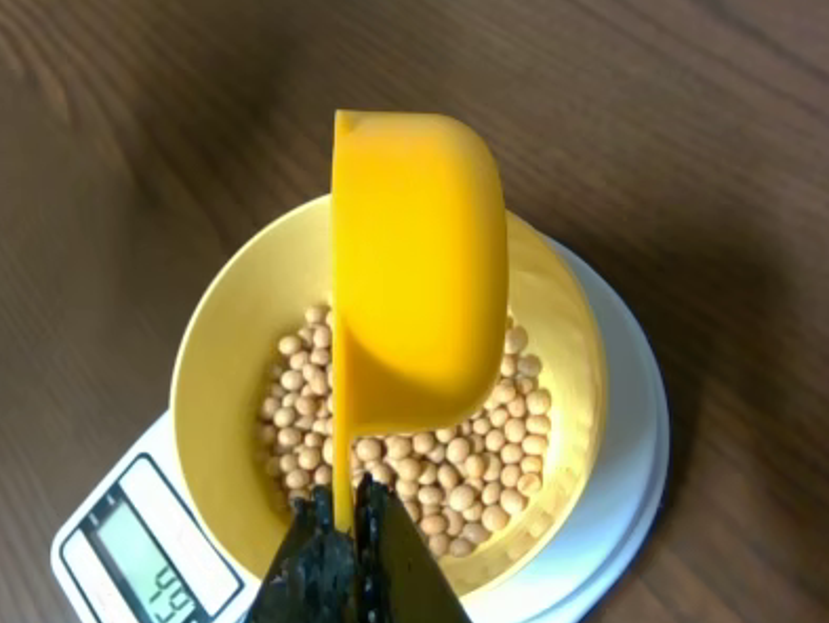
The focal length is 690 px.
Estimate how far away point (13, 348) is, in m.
0.339
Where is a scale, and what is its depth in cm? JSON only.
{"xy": [160, 594], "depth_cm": 24.8}
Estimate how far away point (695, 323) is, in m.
0.244
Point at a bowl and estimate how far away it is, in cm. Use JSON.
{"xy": [274, 280], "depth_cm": 22.1}
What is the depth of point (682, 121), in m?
0.274
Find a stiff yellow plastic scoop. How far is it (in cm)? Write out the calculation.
Position in the image: (417, 205)
Edge pixels: (335, 322), (503, 322)
Span in the image = 503 - 335 = 168 px
Real span ≈ 2.6 cm
Distance from the camera = focal length * real span / span in the image = 690 * 2.6 / 168 = 10.7 cm
